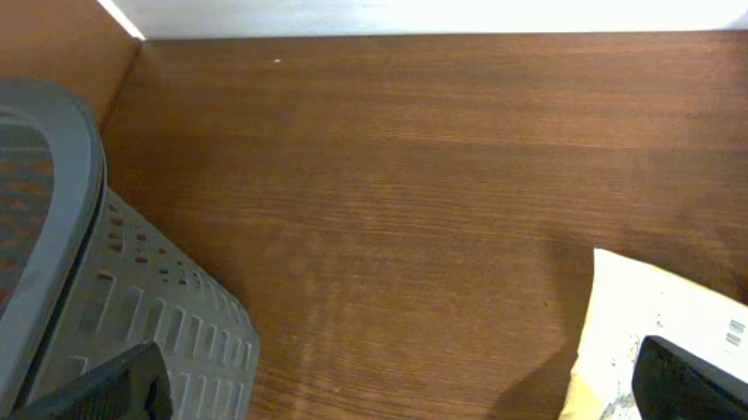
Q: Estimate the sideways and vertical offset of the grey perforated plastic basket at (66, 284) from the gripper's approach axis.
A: Left 127 millimeters / down 35 millimeters
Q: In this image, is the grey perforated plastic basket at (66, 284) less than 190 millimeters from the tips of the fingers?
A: Yep
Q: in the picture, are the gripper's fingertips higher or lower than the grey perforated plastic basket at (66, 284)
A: Lower
